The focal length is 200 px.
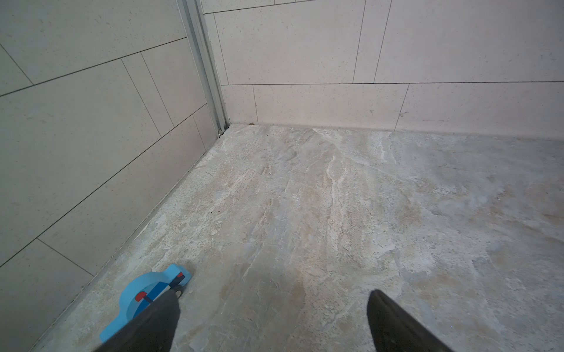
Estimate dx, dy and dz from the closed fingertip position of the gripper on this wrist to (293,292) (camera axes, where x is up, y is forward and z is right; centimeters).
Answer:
(-4.6, 10.2, 2.1)

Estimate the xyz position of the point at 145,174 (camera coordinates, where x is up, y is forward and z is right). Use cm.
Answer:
(2.0, 32.8, -21.1)

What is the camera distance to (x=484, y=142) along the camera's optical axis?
327 mm

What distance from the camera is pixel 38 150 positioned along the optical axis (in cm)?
21.0

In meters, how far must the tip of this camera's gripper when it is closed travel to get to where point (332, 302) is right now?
0.118

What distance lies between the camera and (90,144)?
25.4 cm

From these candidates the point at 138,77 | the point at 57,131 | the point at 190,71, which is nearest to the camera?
the point at 57,131

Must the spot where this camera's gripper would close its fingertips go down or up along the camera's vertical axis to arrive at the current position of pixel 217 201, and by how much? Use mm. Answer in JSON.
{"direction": "up", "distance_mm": 30}

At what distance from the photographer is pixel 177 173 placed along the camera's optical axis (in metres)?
0.388

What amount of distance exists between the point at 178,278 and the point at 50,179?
0.182 m

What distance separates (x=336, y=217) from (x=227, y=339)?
169 mm

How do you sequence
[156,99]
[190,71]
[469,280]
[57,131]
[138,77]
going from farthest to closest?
1. [190,71]
2. [156,99]
3. [138,77]
4. [57,131]
5. [469,280]

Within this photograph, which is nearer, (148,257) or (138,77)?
(148,257)

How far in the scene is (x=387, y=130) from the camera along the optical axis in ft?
1.262

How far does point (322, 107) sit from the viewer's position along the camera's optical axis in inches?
16.49

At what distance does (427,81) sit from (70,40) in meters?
0.522

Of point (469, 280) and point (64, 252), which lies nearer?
point (469, 280)

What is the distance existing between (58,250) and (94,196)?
0.067 m

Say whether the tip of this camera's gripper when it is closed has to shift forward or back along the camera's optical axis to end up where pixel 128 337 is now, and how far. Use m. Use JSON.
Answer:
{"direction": "back", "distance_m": 0.029}

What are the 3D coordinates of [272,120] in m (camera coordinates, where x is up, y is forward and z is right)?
(0.151, 0.475, 0.000)

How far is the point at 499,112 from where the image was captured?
0.337 m

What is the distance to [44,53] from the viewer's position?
0.687 ft

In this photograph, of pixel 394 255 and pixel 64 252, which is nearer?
pixel 394 255

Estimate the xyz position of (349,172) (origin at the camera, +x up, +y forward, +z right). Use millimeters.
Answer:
(21, 307, 120)

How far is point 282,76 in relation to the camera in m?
0.409

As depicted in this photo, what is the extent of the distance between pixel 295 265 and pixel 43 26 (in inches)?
14.06

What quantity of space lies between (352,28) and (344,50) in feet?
0.098
